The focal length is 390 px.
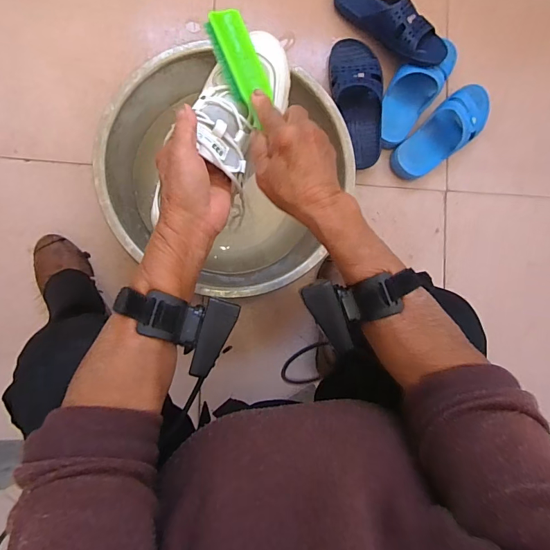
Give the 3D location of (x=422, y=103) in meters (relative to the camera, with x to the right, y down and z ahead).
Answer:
(0.294, -0.341, 0.782)

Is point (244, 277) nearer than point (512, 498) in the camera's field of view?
No

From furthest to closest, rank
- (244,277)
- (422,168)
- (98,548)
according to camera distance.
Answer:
(422,168) → (244,277) → (98,548)

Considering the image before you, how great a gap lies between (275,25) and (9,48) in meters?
0.491

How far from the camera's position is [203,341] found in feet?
1.115

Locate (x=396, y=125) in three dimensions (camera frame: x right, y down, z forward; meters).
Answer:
(0.239, -0.294, 0.775)

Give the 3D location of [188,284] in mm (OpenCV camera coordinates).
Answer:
(-73, 8, 330)

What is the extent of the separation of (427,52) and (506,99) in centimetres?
23.3

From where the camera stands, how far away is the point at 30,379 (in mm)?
359

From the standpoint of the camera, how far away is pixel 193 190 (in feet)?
1.043

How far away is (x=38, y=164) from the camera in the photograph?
708 millimetres

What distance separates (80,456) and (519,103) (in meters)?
1.015

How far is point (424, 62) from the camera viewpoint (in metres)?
0.762

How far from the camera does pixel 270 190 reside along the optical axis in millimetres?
353

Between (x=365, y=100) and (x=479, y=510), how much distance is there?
706mm

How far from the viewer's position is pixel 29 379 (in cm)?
36.0

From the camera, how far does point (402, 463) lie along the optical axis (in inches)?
11.85

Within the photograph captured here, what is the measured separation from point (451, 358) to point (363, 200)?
53.1 cm

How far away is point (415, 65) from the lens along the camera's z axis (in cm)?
76.4

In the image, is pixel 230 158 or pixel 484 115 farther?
pixel 484 115

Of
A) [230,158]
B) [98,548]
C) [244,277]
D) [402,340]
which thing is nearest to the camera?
[98,548]

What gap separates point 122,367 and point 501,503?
0.262 metres

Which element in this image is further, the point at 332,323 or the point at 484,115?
the point at 484,115
